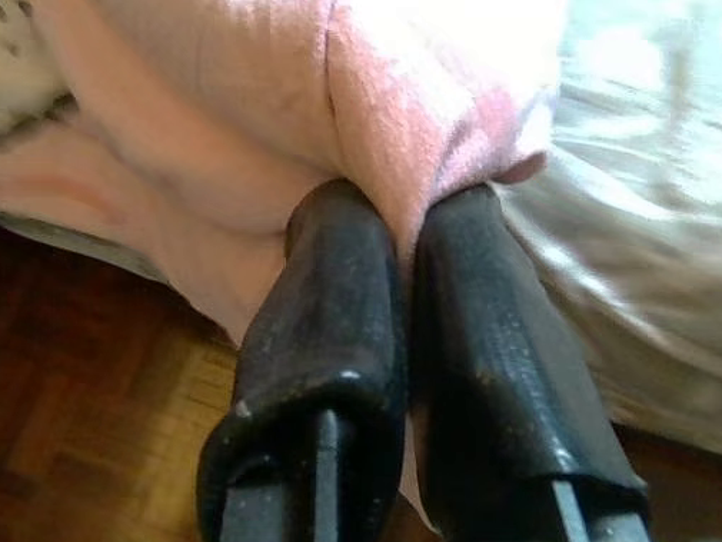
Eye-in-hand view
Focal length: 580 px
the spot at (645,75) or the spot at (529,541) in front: the spot at (529,541)
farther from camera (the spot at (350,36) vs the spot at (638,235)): the spot at (638,235)
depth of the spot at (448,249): 2.5 in
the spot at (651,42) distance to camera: 13.1 in
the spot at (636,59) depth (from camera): 13.0 in
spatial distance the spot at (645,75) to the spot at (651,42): 0.9 in
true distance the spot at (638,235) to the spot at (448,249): 11.6 in
